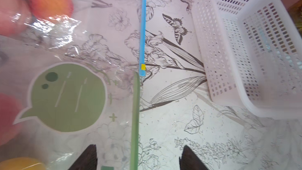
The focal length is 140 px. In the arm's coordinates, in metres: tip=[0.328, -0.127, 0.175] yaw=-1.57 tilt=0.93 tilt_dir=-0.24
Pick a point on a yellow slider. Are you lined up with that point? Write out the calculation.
Yellow slider: at (143, 67)
Spot straight below the gripper: (111, 145)
Error right in the picture ≈ 0.056 m
Error up in the picture ≈ 0.147 m
Picture right, in the arm's axes = (cos(yaw), sin(yaw)) = (cos(-1.57), sin(-1.57)) = (0.001, -1.000)
Picture up, in the arm's axes = (-sin(yaw), cos(yaw)) = (1.000, 0.001)
Move = error right * picture right + error up * picture up = 0.056 * (0.001, -1.000) + 0.147 * (1.000, 0.001) = (0.147, -0.056) m
Goal = tip + move = (0.328, -0.127) + (0.147, -0.056) = (0.475, -0.183) m
Length of the move = sqrt(0.147^2 + (-0.056)^2) = 0.157 m
Lined up (within 0.02 m)? 0.157 >= 0.02, so no
